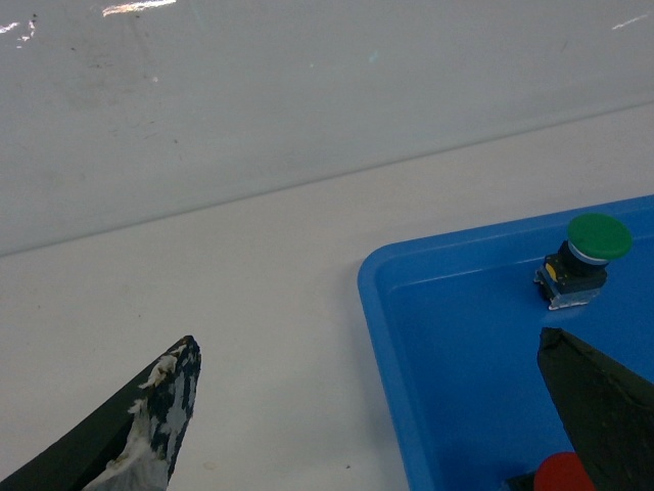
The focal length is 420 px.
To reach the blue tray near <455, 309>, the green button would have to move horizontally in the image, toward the left.
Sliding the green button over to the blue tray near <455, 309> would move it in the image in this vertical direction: down.
